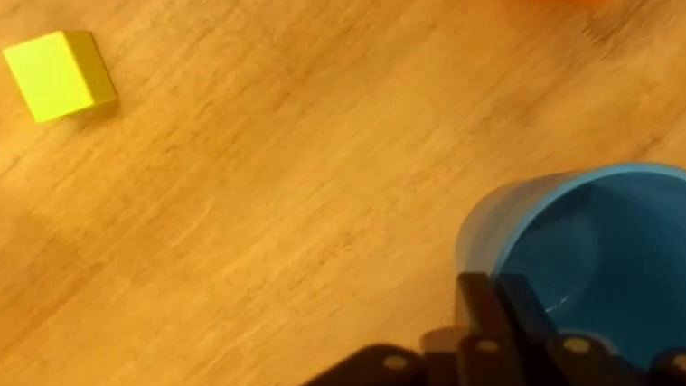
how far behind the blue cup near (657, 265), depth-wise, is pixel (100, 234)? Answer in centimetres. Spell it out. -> fifteen centimetres
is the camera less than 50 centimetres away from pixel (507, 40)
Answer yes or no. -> yes
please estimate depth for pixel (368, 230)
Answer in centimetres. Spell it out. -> thirty-seven centimetres
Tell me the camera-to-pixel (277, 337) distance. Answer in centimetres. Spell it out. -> thirty-eight centimetres
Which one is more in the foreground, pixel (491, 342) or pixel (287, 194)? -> pixel (491, 342)
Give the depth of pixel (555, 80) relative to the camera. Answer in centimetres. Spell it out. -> thirty-six centimetres
